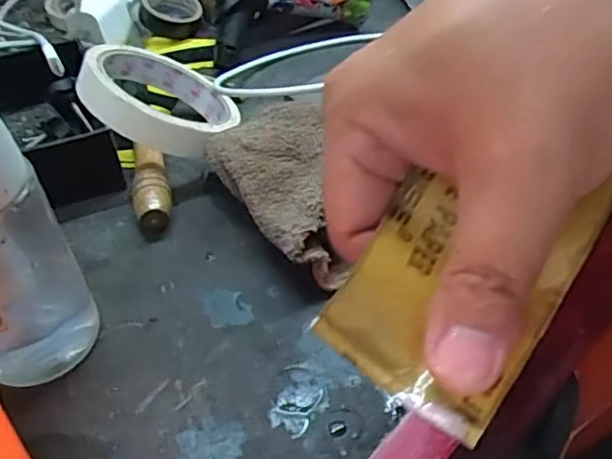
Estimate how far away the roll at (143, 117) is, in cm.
37.4
